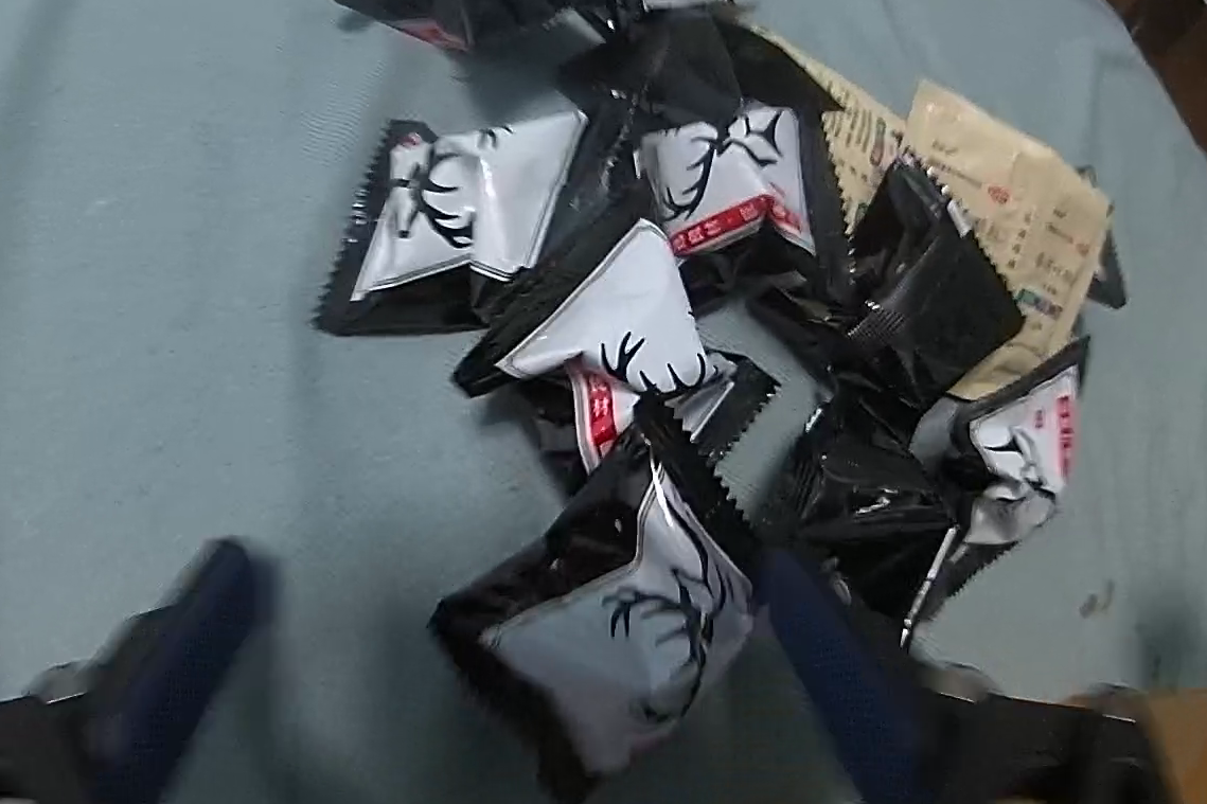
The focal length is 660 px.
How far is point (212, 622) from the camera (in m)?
0.091
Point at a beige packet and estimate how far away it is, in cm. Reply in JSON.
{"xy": [1042, 221], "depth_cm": 13.8}
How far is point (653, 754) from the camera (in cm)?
11.6
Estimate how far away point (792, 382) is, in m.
0.150
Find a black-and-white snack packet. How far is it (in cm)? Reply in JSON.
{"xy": [601, 303], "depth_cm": 11.6}
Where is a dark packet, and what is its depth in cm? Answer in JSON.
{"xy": [595, 633], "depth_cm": 9.8}
